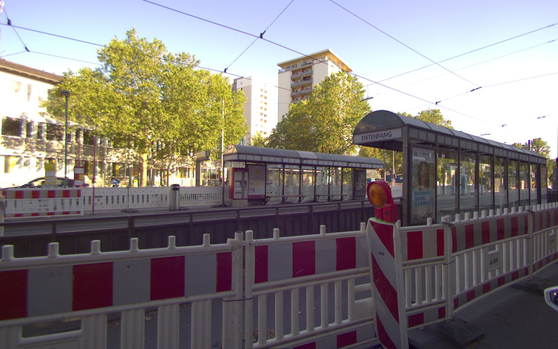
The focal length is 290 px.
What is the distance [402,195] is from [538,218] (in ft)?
8.62

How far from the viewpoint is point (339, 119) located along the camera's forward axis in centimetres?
4329

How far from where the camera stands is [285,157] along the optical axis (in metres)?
15.4

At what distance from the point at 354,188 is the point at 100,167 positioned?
33.4 meters

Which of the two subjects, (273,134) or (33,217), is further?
(273,134)

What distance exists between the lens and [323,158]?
56.4 ft

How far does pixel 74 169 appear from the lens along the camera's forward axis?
52.1ft

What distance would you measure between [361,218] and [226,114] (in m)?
36.3

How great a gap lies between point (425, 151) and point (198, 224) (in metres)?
6.91

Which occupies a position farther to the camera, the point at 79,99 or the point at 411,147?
the point at 79,99

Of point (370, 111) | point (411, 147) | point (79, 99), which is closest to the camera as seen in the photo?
point (411, 147)

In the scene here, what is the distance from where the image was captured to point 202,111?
37.1 m

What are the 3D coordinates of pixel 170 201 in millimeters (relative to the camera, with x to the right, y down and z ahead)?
(-5028, 1101, 12993)

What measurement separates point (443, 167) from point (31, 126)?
128 feet

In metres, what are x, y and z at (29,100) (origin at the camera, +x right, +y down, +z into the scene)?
(-26.91, -7.83, 30.65)

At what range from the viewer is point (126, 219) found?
1014 cm

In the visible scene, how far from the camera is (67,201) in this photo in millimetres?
11314

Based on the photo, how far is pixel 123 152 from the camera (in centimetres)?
3986

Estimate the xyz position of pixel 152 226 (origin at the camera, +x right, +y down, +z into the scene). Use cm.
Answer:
(-399, 148, 885)

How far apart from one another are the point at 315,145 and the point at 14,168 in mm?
37481

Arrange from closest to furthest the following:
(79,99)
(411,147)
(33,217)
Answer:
(33,217) < (411,147) < (79,99)

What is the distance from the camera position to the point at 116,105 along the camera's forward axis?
91.1ft

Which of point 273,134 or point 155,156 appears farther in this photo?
point 273,134
